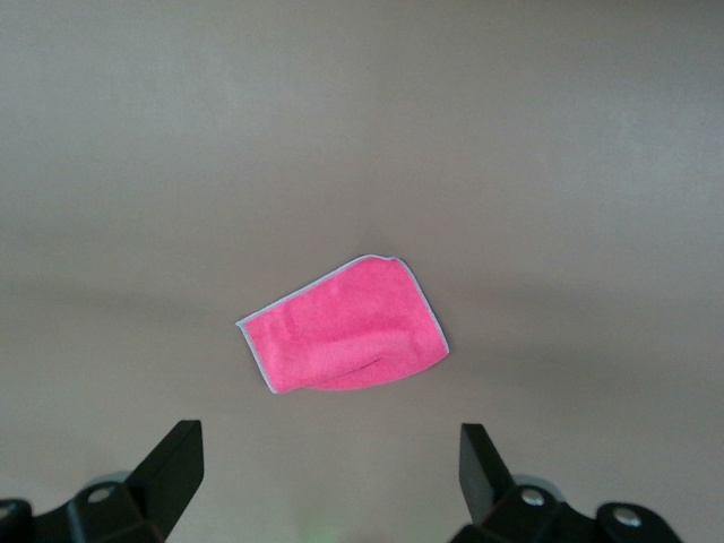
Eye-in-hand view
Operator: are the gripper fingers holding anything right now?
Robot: no, they're empty
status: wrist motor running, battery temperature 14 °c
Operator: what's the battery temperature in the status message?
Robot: 14 °c
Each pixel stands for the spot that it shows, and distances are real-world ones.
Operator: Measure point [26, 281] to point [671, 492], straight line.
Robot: Roughly 92.9 cm.
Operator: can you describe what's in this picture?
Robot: a folded pink cloth with a light blue-grey edge lies on a plain greyish surface, with two black gripper fingers at the bottom of the view.
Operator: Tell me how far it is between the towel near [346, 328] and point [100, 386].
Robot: Just about 36.1 cm.
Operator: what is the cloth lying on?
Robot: it's lying on a plain greyish surface.
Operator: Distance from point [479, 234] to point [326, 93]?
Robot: Estimated: 25.1 cm.
